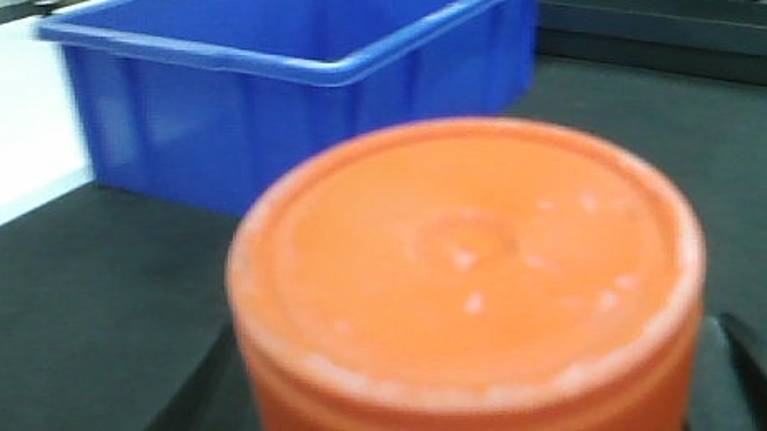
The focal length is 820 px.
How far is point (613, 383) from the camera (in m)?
0.074
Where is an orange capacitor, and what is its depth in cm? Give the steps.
Position in the image: (468, 325)
Edge pixels: (240, 346), (694, 346)
Size in the image = 694 − 240 = 454 px
Physical size ≈ 4.4 cm
Depth = focal length × physical size ÷ size in the image = 820 × 4.4 ÷ 454 = 7.9 cm
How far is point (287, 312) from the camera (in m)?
0.081
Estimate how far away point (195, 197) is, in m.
0.763
